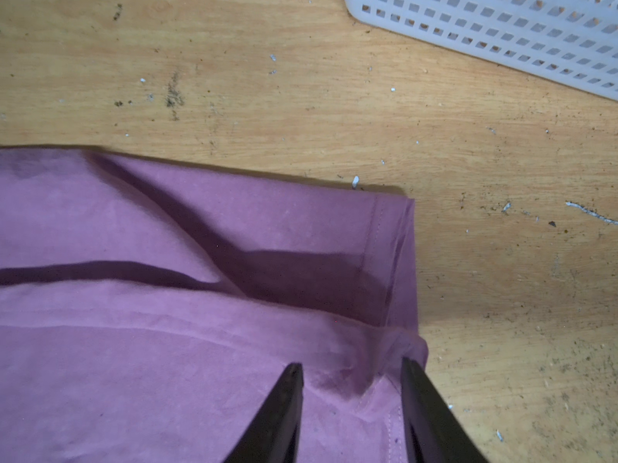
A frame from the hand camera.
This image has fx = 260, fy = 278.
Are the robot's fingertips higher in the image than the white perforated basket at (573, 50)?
no
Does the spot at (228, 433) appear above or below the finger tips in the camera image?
below
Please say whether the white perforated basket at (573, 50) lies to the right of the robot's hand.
yes
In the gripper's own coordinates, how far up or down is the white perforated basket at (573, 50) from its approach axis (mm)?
up by 109
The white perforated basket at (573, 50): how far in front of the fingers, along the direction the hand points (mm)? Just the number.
132
